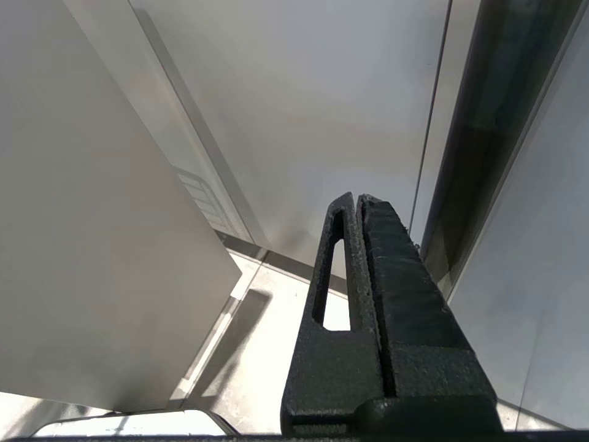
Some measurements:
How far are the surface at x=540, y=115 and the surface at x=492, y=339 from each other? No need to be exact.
341 millimetres
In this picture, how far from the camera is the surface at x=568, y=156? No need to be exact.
217 millimetres
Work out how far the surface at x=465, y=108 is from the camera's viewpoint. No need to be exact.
336 millimetres
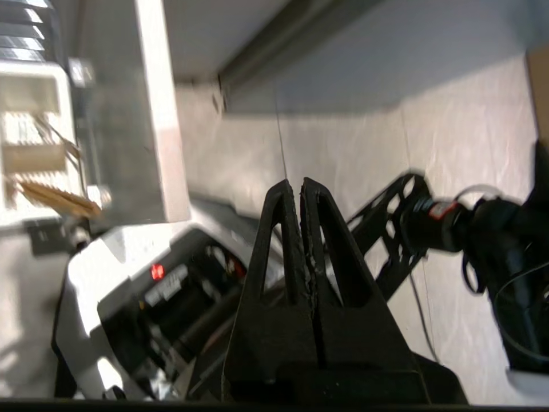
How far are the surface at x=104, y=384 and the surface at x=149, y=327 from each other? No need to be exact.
142 millimetres
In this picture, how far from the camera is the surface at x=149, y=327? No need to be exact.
801 millimetres
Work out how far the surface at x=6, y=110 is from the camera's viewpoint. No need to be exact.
403 millimetres
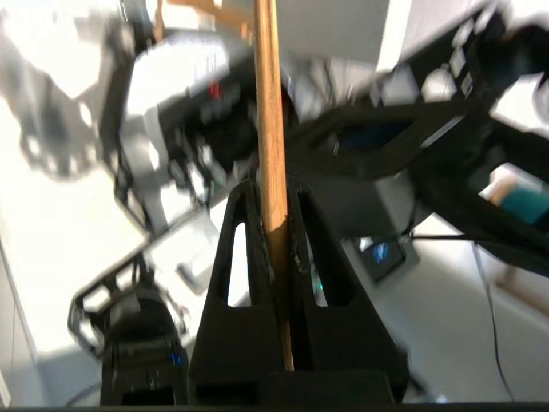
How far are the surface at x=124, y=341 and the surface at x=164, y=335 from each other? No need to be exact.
43 millimetres
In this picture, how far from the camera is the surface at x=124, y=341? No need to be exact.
391 millimetres
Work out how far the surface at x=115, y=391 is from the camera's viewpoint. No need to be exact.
337 millimetres
